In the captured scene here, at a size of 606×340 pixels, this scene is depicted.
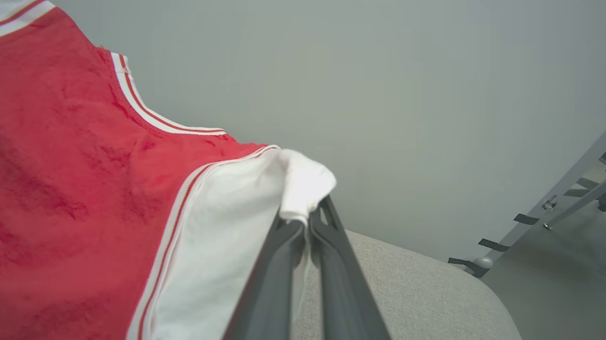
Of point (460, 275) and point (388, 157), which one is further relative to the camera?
point (388, 157)

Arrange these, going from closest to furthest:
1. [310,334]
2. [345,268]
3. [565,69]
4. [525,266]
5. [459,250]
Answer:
1. [345,268]
2. [310,334]
3. [565,69]
4. [459,250]
5. [525,266]

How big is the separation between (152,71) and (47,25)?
0.378m

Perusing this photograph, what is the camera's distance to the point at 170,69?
22.44 inches

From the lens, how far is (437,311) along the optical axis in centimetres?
34.6

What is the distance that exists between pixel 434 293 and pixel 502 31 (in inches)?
16.17

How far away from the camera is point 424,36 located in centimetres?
42.2

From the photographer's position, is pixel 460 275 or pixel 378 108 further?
pixel 378 108

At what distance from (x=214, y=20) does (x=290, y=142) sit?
28.8 centimetres

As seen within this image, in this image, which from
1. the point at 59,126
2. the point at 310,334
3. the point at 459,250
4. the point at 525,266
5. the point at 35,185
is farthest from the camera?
the point at 525,266

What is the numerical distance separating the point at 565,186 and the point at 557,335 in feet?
2.278

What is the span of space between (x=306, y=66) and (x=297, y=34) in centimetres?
5.9

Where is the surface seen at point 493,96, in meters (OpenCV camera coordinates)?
(0.329, -0.127, 0.446)

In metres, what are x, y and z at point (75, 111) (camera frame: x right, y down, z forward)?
(-0.209, -0.054, 0.226)

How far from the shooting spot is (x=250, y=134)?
61.0 cm

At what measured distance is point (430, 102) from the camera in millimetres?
476

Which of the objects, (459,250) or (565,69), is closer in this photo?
(565,69)

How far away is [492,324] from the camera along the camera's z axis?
355mm

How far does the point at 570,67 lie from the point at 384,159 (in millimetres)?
330

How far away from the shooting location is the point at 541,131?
45.6 centimetres

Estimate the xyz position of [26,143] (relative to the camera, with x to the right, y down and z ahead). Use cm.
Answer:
(-22.4, -2.1, 19.4)

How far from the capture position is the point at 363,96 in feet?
1.640

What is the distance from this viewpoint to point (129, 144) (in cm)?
22.4
